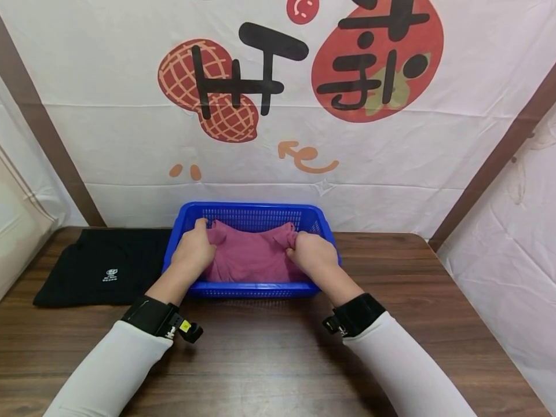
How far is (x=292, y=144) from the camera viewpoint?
61.0 centimetres

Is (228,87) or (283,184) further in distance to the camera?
(283,184)

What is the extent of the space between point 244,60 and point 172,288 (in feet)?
1.44

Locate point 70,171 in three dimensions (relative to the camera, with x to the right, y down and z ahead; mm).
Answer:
(-447, -89, 569)

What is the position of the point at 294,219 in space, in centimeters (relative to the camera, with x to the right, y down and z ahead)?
(4.3, 3.2, 73.5)

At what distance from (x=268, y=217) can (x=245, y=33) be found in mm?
445

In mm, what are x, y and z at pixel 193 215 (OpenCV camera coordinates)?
(-203, 20, 656)

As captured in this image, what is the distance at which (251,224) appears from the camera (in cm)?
72.5

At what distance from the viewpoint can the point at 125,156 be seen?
1.800 feet

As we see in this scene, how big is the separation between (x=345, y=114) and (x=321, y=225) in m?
0.28

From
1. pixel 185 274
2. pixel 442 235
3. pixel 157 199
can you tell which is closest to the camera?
pixel 185 274

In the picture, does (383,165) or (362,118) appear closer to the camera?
(362,118)

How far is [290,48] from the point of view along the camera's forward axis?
47.2 centimetres

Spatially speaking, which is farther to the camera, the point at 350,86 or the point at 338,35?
the point at 350,86

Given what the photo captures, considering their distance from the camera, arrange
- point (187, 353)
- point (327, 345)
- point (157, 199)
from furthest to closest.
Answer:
point (157, 199), point (327, 345), point (187, 353)

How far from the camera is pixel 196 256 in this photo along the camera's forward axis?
47.2cm

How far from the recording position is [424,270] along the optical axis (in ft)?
2.42

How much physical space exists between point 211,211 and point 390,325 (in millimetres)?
451

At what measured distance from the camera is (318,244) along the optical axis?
0.55 metres

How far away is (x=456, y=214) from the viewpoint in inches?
31.18

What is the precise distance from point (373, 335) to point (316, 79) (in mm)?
487

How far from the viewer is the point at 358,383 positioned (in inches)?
19.59

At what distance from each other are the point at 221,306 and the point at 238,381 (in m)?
0.15
